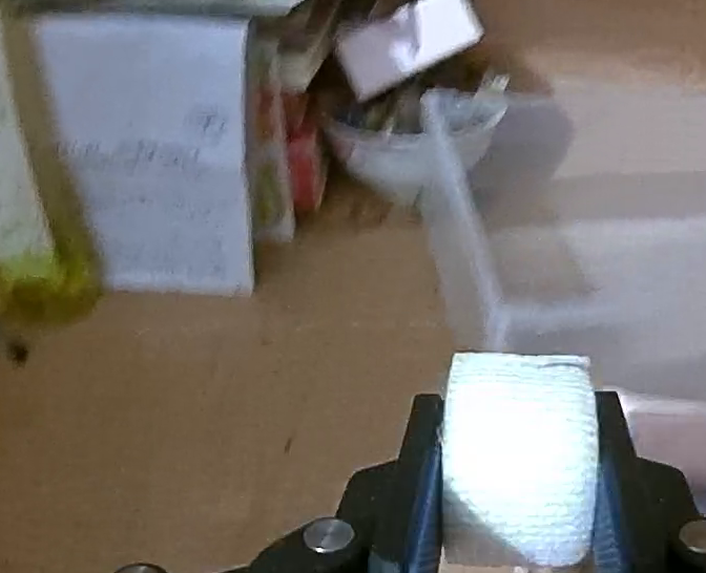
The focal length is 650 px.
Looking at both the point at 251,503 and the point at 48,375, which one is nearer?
the point at 251,503

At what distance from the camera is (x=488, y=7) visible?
36.9 cm

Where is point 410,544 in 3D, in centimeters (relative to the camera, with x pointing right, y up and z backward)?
(0.6, -3.3, -7.7)

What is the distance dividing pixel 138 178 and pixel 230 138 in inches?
2.15

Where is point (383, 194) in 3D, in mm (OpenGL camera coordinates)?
(17, 52, -365)

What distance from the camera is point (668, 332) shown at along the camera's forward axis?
0.183m

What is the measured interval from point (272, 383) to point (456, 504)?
174mm

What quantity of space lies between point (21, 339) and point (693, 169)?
1.213ft

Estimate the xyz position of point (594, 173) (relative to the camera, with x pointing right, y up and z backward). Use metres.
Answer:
(0.126, 0.060, -0.320)

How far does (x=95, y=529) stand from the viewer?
21.5 centimetres

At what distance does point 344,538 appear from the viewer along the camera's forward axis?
80 mm

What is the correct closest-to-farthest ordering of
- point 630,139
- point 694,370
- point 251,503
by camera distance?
1. point 694,370
2. point 251,503
3. point 630,139

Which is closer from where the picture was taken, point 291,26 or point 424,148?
point 291,26

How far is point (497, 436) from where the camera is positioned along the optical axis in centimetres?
10.1

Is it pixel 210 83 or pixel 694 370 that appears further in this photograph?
pixel 210 83

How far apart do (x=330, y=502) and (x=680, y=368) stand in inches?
5.12

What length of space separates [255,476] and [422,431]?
0.142 metres

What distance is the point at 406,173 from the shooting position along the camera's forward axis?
1.098 ft

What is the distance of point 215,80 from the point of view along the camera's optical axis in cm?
25.1

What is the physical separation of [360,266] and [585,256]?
0.115 meters

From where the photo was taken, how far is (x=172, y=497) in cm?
22.5

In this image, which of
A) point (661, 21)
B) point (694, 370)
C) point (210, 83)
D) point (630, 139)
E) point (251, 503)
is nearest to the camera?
point (694, 370)

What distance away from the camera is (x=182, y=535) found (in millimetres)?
212
